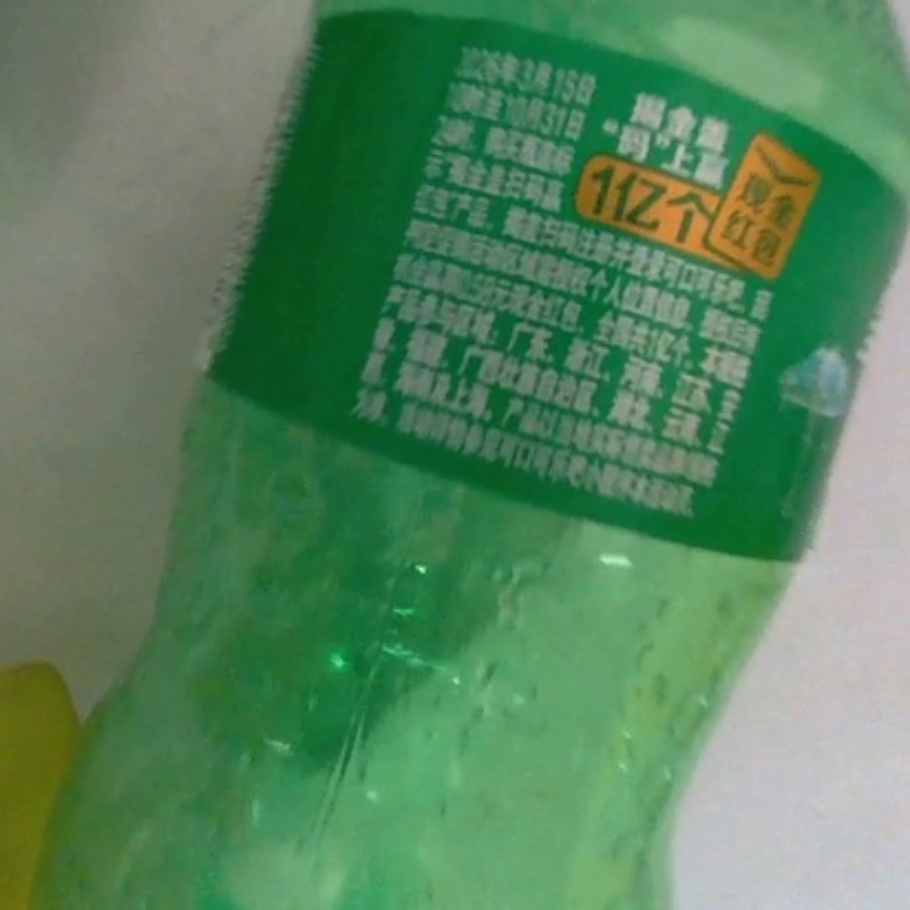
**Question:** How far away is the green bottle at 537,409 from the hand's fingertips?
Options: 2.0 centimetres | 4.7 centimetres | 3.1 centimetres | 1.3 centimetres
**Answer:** 4.7 centimetres

